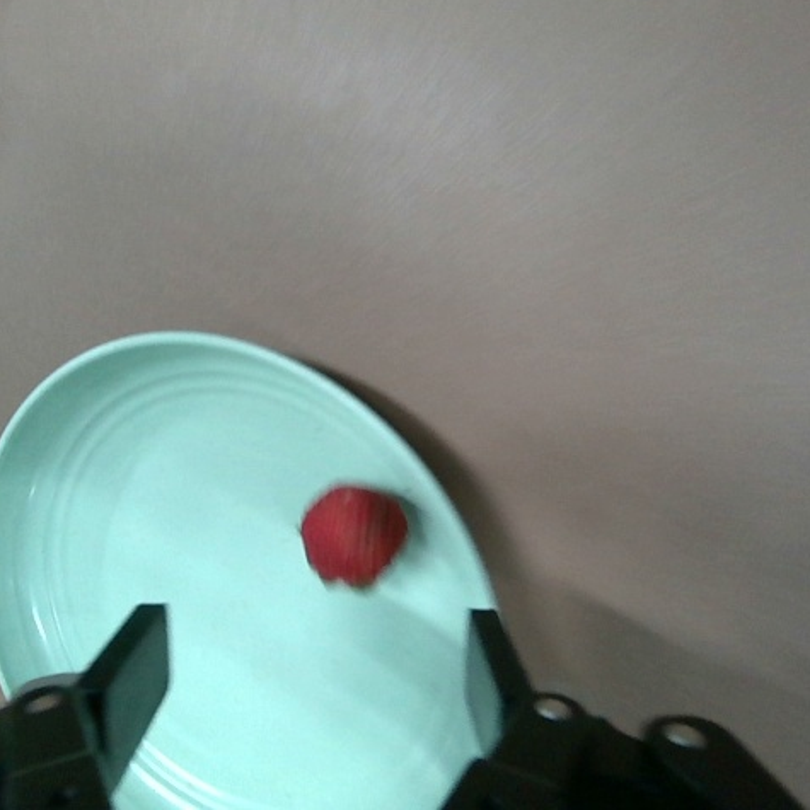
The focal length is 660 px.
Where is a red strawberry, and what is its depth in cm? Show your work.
Position in the image: (355, 527)
Opposite edges: (316, 570), (390, 496)
Span in the image = sqrt((390 - 316)**2 + (570 - 496)**2) = 105 px
Actual span ~ 3.1 cm
Depth = focal length * actual span / span in the image = 660 * 3.1 / 105 = 19.5 cm
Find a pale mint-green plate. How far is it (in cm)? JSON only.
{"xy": [157, 473], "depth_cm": 23.7}
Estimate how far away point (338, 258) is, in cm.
20.6
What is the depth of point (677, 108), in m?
0.167
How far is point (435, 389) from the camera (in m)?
0.202
